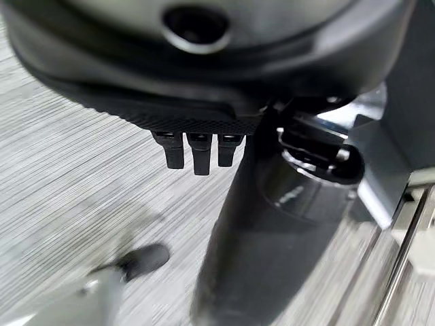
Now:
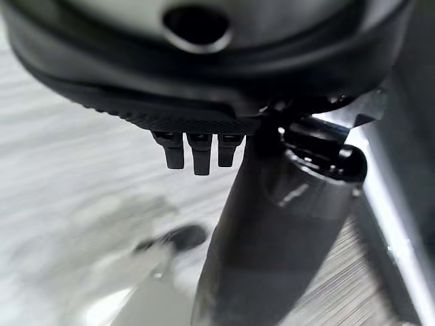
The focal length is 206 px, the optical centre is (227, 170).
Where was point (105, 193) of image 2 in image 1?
[64, 211]
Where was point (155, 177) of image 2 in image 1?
[111, 178]
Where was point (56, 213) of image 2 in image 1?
[20, 248]
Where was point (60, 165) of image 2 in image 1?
[2, 200]
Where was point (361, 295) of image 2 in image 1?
hidden
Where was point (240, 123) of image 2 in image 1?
on the gripper
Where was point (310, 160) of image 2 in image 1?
moved
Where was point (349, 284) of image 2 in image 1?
hidden
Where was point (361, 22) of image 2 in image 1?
on the gripper
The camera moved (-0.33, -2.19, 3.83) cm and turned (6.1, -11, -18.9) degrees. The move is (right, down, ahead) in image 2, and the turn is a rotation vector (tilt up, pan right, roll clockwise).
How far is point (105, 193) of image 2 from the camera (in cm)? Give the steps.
Match in image 1: (64, 211)
Lens distortion: small
Without the rotation = (64, 211) rotated by (-6.1, 11, 18.9) degrees = (111, 184)
Parallax in y = 184 - 193 = -9 px, too small to triangulate
Estimated depth ≈ 56.0 cm
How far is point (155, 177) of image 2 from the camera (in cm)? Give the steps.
Match in image 1: (111, 178)
Lens distortion: small
Without the rotation = (111, 178) rotated by (-6.1, 11, 18.9) degrees = (158, 169)
Parallax in y = 169 - 177 = -8 px, too small to triangulate
Estimated depth ≈ 60.2 cm
